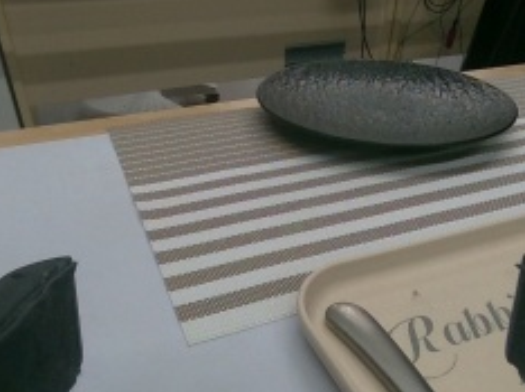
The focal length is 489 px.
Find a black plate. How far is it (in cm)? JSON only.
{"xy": [386, 99], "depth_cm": 43.0}
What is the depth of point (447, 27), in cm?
166.2
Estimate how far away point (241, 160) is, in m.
0.355
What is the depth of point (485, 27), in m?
1.402
